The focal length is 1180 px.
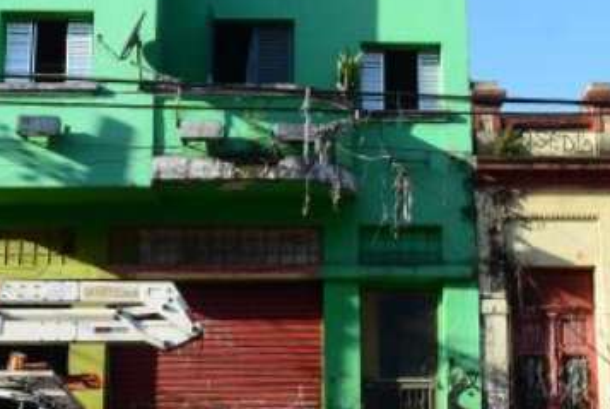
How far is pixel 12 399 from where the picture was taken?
9.79m

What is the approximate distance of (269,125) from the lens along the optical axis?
15976mm

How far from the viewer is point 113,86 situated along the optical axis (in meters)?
15.9

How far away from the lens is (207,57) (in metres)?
17.3

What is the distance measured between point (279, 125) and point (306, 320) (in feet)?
9.08

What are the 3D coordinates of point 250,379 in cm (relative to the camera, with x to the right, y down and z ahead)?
(-76, 241, 1622)

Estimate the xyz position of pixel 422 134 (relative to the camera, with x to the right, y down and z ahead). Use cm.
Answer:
(168, -99, 1678)

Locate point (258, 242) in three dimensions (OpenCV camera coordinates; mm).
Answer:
(-640, 524, 16376)

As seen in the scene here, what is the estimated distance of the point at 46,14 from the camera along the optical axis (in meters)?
16.3

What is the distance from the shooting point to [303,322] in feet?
53.9

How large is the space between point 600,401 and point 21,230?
836cm

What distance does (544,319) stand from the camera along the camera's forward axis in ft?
54.1

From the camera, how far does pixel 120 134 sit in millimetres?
15674

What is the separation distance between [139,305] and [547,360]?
24.6 ft

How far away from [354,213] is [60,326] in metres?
6.47

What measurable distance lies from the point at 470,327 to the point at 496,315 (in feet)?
1.31

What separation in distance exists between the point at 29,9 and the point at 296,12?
3768 millimetres

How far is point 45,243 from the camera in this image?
16365 mm
